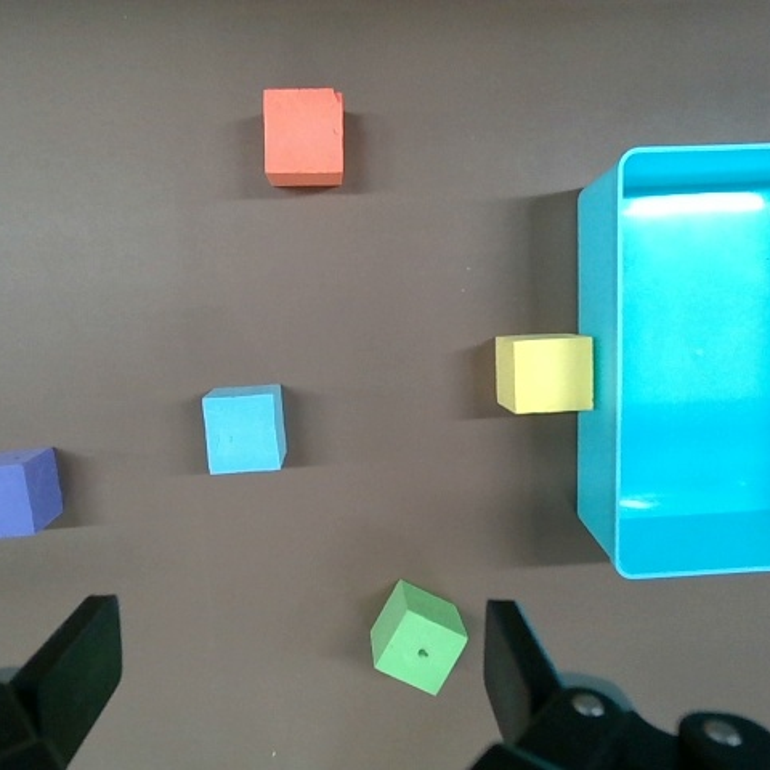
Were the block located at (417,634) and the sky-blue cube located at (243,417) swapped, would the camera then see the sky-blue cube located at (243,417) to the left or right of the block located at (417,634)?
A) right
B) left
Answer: A
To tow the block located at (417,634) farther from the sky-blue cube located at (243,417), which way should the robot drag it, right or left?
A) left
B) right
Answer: B
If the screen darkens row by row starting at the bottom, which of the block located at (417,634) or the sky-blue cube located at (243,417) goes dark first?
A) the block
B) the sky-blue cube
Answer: A
